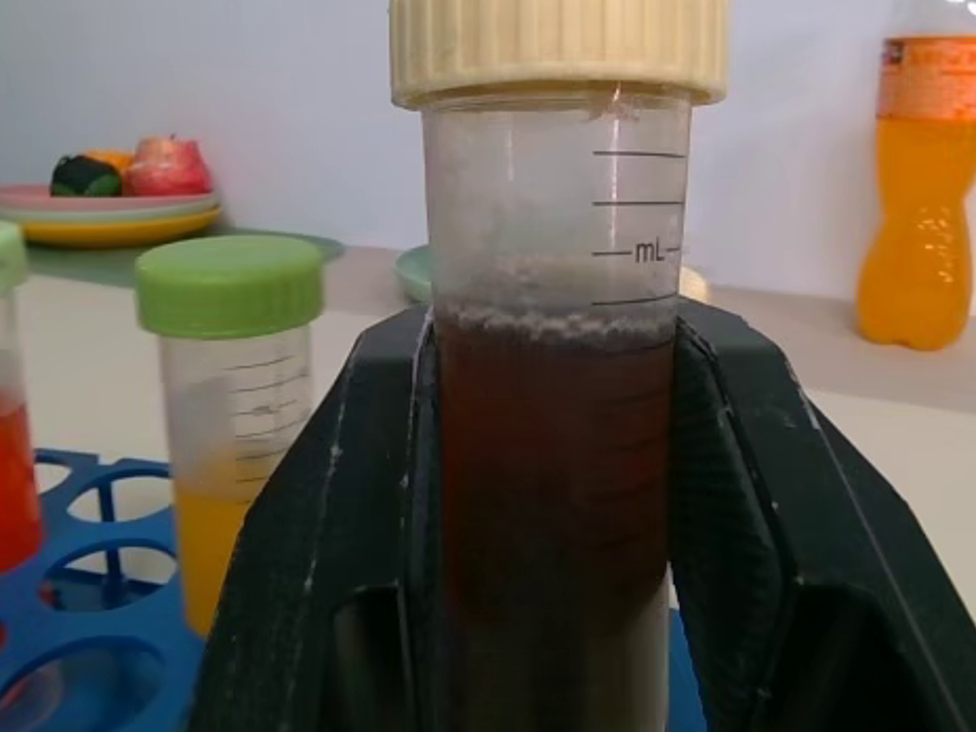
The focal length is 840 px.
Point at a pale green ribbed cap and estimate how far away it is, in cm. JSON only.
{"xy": [215, 287], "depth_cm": 14.1}
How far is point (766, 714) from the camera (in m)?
0.06
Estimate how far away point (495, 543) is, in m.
0.08
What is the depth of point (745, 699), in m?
0.06
